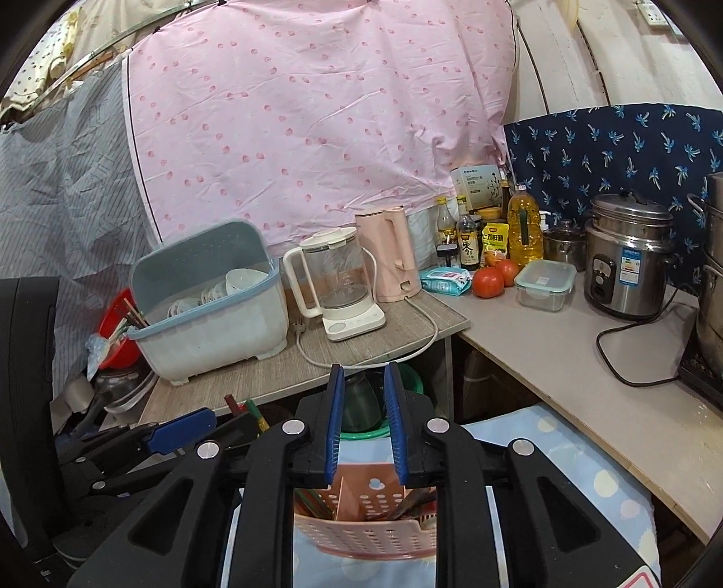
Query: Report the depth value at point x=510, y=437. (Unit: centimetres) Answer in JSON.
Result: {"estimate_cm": 35.5}
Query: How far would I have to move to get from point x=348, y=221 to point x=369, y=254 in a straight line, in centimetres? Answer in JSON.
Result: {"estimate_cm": 19.9}
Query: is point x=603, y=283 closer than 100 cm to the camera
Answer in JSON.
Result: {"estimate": true}
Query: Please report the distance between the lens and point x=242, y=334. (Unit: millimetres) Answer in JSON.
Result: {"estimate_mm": 554}
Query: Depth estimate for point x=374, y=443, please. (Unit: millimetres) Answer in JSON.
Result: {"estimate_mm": 414}
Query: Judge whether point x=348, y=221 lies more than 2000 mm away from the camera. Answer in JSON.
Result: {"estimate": false}
